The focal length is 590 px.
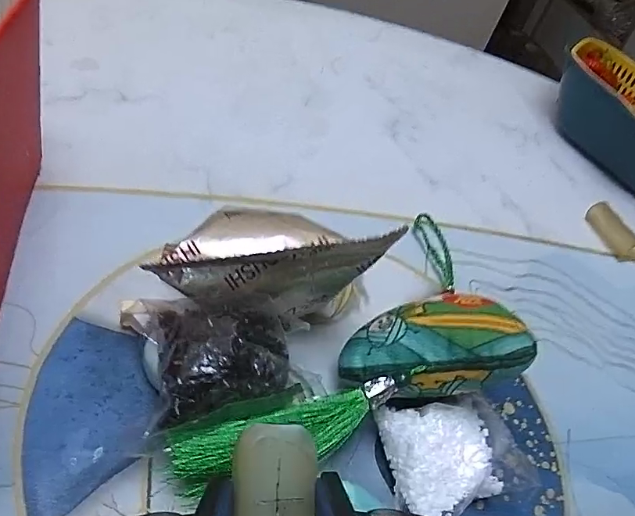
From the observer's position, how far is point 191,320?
20.7 cm

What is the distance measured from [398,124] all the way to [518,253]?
0.131m

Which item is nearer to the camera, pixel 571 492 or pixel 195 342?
pixel 195 342

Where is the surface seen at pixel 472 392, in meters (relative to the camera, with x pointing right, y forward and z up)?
(0.069, 0.247, -0.058)

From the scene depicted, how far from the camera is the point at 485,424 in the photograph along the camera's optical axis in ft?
0.803

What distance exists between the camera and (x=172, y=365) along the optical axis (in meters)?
0.197

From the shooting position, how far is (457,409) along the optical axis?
242mm

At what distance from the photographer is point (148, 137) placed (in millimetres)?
334

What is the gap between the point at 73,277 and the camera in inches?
9.90

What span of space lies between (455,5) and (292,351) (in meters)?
1.232

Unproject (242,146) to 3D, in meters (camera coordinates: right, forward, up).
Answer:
(-0.044, 0.351, 0.068)

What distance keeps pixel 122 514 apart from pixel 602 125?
0.474m

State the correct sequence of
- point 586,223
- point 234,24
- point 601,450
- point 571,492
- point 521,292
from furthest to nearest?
point 234,24 → point 586,223 → point 521,292 → point 601,450 → point 571,492

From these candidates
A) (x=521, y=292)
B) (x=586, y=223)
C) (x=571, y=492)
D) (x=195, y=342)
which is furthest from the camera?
(x=586, y=223)

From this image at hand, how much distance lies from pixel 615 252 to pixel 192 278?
1.099ft

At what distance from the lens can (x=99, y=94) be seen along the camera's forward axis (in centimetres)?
35.0

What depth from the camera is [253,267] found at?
21.5 centimetres

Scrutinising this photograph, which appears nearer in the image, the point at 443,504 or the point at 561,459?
the point at 443,504

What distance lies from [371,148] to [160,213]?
15.9 cm

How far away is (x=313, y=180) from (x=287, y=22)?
22.2cm

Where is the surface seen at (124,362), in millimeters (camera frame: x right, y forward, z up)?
(-80, 231, -42)

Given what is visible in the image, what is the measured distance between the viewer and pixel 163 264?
21.2 cm

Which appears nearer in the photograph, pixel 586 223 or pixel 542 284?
pixel 542 284
